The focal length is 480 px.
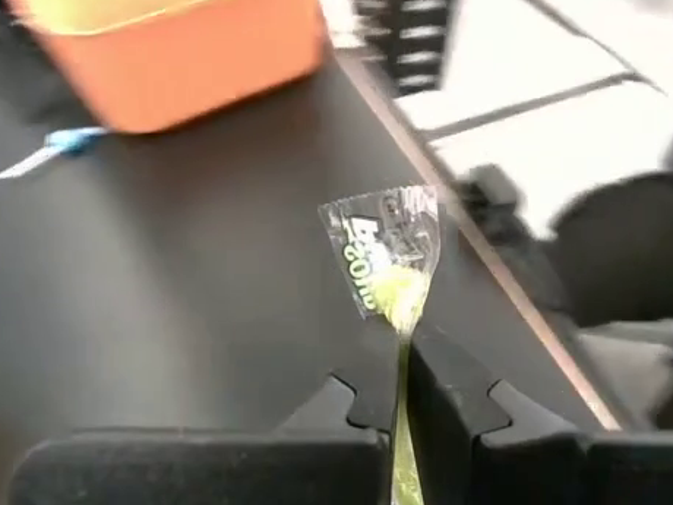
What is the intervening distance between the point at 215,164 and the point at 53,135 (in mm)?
180

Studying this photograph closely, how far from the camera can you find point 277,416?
1.046 feet

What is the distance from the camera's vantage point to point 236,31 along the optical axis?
1.507ft

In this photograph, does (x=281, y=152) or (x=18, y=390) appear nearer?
(x=18, y=390)

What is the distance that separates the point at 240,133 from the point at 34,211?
0.662 feet

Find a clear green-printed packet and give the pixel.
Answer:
(386, 264)

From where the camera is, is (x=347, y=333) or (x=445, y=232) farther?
(x=445, y=232)

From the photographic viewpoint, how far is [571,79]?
187.3 centimetres

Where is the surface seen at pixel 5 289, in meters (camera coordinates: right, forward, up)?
(-0.265, 0.388, -0.029)

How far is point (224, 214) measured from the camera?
1.406 feet

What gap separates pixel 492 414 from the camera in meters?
0.062

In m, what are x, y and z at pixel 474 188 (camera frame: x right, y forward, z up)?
(0.134, 0.453, 0.062)

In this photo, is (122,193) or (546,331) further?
(122,193)

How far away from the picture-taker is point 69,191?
17.74 inches

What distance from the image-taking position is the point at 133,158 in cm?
47.5

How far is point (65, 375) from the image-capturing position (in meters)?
0.342

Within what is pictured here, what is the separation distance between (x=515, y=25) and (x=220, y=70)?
81.43 inches

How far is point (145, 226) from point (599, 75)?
2032 mm
